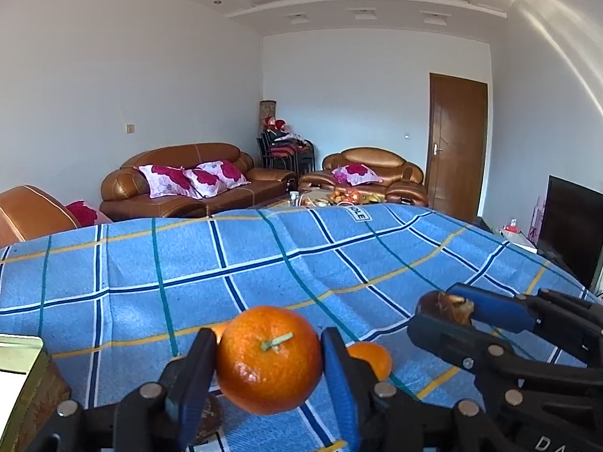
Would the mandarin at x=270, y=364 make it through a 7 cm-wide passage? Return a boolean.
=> True
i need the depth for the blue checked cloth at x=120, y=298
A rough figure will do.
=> About 29 cm from the camera.
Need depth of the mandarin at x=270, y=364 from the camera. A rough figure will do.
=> Approximately 10 cm.
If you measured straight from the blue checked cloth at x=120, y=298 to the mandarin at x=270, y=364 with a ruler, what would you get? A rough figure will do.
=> ~25 cm
